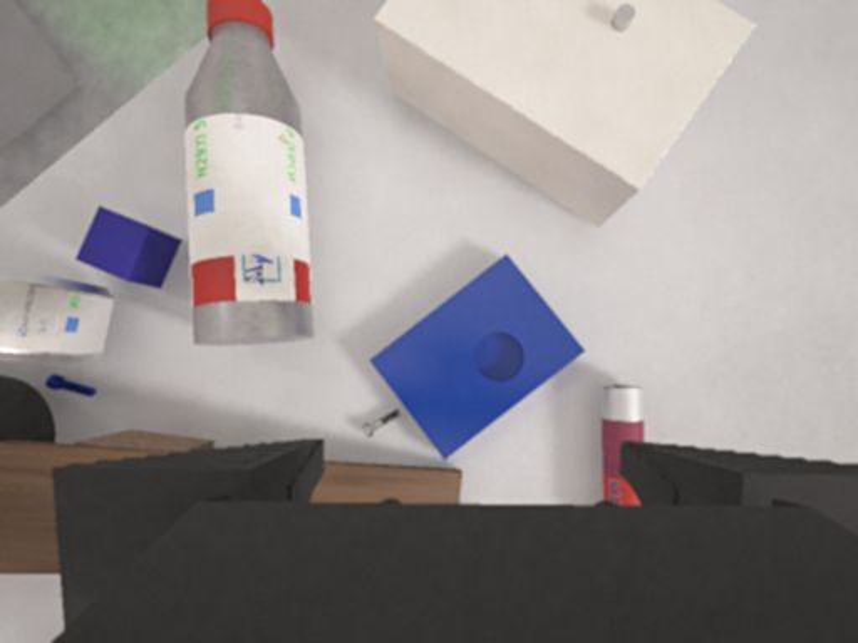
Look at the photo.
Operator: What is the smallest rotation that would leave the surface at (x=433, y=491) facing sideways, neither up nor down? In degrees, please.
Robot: 74
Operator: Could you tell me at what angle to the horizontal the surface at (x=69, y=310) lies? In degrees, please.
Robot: 79
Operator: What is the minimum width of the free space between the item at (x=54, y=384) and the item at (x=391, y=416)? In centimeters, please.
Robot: 13.8
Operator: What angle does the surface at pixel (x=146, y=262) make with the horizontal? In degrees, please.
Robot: 90
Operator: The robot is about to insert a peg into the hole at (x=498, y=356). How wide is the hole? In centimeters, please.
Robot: 2.3
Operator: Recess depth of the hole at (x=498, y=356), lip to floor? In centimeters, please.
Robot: 0.6
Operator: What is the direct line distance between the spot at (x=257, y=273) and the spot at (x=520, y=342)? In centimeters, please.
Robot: 12.0
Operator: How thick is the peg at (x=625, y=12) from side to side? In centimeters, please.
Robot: 0.7
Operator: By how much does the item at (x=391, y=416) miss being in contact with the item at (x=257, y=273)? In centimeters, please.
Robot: 4.8
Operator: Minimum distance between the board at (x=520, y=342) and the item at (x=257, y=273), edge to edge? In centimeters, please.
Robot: 2.8
